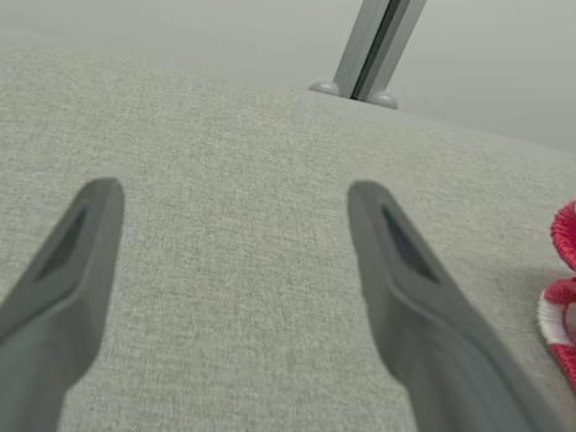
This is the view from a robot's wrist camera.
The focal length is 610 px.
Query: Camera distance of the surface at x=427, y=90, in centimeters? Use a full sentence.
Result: Along the camera's viewing axis, the surface at x=427, y=90 is 75.3 centimeters out.
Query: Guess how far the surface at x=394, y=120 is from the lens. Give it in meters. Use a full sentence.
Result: Seen from the camera, the surface at x=394, y=120 lies at a depth of 0.414 meters.
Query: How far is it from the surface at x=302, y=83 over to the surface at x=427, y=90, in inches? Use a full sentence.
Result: The actual distance between the surface at x=302, y=83 and the surface at x=427, y=90 is close to 6.3 inches.
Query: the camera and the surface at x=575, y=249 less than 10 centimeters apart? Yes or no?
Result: No.
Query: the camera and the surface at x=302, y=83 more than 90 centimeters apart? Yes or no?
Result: No.
